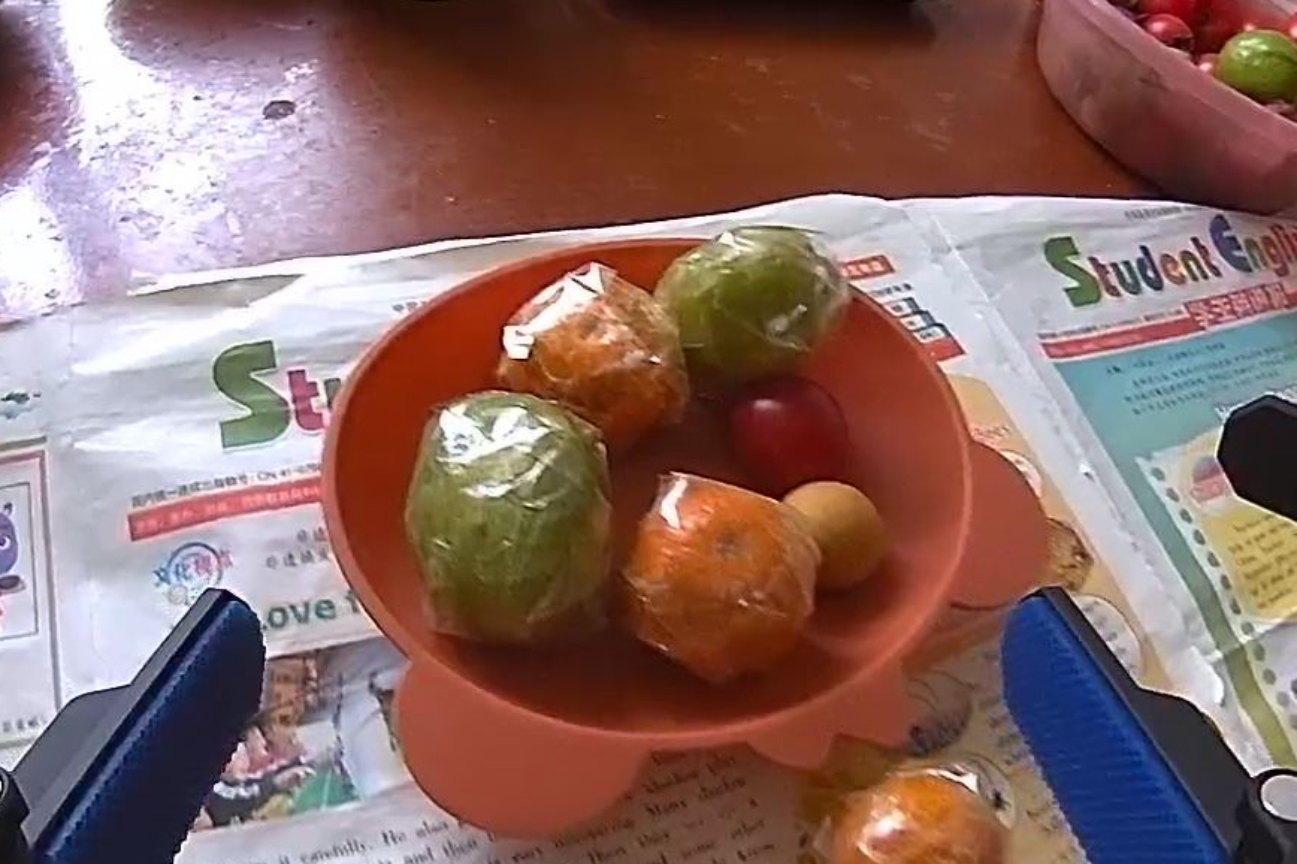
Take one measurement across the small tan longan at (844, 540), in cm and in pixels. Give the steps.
Actual size ~ 2.5 cm
Endpoints: (818, 481), (861, 580)
Apparent size = sqrt((861 - 818)**2 + (580 - 481)**2) = 108 px
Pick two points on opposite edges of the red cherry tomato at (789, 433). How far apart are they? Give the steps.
Actual size ~ 3.0 cm
Endpoints: (727, 444), (848, 423)
Apparent size = sqrt((848 - 727)**2 + (444 - 423)**2) = 123 px
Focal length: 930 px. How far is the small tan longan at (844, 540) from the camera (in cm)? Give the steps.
Depth = focal length * actual size / apparent size = 930 * 2.5 / 108 = 21.5 cm
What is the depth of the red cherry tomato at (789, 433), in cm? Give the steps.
Depth = focal length * actual size / apparent size = 930 * 3.0 / 123 = 22.7 cm
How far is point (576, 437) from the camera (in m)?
0.190
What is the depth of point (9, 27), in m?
0.335
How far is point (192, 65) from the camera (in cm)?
32.8
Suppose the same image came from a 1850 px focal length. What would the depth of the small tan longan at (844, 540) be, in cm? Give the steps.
Depth = focal length * actual size / apparent size = 1850 * 2.5 / 108 = 42.8 cm
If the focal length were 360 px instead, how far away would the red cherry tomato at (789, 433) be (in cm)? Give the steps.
Depth = focal length * actual size / apparent size = 360 * 3.0 / 123 = 8.8 cm
